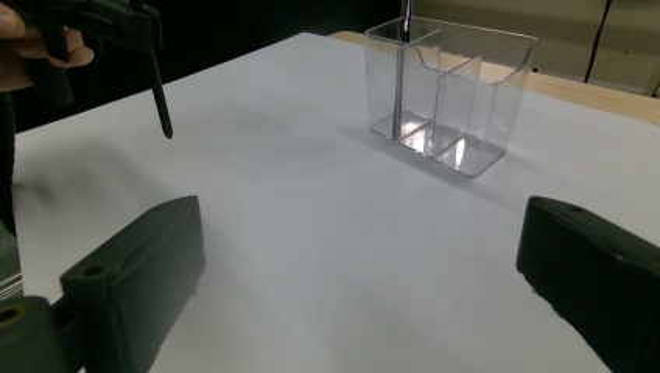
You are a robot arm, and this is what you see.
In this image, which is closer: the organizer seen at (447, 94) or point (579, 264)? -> point (579, 264)
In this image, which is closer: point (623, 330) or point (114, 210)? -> point (623, 330)
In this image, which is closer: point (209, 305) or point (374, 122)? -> point (209, 305)
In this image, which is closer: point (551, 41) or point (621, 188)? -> point (621, 188)
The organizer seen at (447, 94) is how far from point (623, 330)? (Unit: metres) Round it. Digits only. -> 0.22
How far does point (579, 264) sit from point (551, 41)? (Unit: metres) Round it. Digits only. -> 1.52
